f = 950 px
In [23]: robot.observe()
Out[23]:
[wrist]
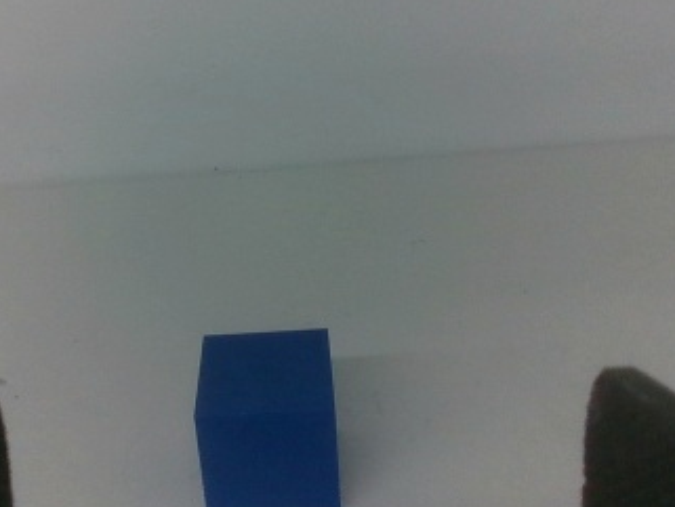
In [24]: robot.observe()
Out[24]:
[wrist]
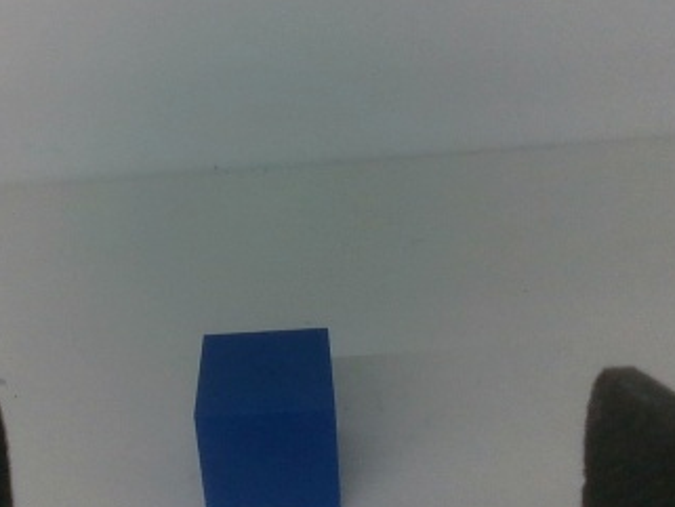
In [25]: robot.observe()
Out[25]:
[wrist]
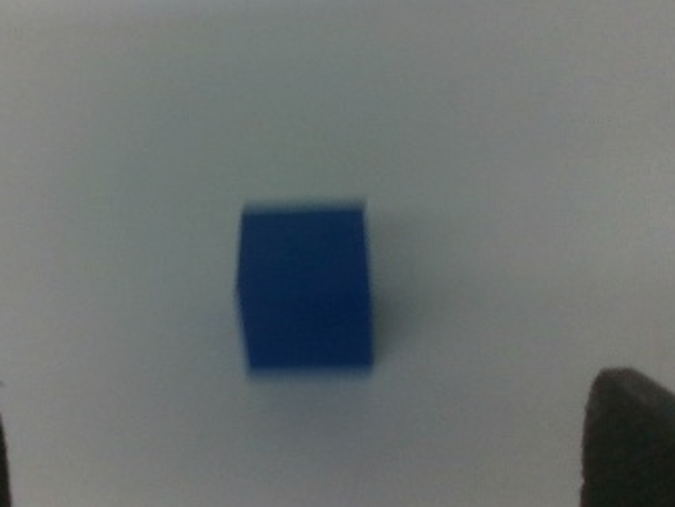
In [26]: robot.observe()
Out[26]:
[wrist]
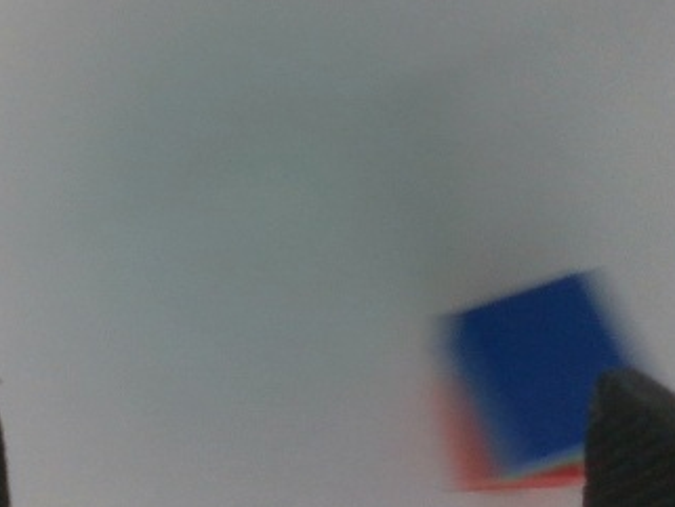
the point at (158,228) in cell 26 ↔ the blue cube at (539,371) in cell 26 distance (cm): 23.1
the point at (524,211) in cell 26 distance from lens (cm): 45.7
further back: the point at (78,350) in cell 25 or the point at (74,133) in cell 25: point at (74,133) in cell 25
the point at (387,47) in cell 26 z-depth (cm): 48.4
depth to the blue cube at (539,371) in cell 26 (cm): 28.8
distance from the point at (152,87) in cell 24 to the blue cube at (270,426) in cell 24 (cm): 32.1
